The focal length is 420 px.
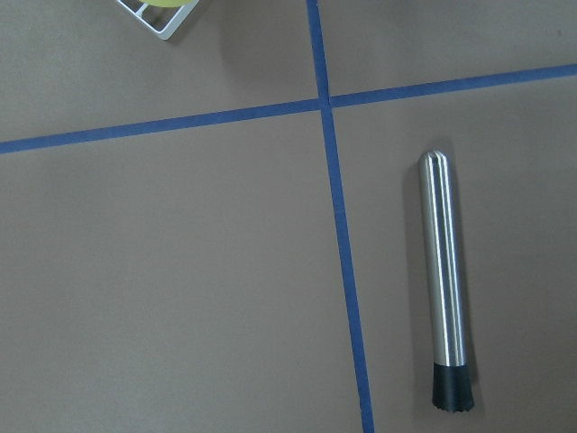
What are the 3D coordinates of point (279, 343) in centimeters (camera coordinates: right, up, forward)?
(-0.8, -10.6, 35.9)

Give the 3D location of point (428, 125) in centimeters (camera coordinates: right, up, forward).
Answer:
(11.8, 7.9, 35.5)

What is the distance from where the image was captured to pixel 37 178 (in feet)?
1.19

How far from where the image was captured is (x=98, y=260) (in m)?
0.36

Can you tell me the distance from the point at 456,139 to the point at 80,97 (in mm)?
323

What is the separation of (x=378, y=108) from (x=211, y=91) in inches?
5.61

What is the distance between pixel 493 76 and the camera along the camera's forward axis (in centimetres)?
35.3

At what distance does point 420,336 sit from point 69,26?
15.79 inches

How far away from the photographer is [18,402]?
36.4cm

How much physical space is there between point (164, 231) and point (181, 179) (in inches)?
1.83

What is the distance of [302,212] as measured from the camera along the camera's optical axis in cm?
35.7

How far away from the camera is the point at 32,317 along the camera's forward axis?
363 mm

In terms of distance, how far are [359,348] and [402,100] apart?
21.4cm

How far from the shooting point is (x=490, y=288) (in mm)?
355

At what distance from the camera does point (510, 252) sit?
35.4 cm

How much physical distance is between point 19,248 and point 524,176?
1.433 ft

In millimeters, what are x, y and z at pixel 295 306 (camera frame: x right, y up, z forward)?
(5, -75, 359)

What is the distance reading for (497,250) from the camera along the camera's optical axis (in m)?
0.35
